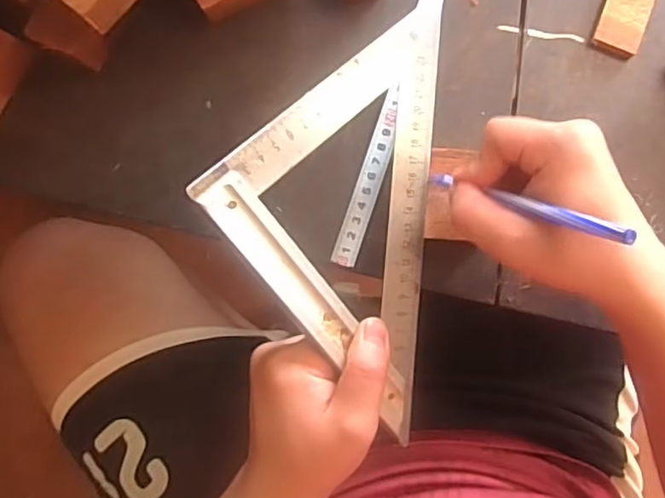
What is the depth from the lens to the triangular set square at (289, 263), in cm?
33.5
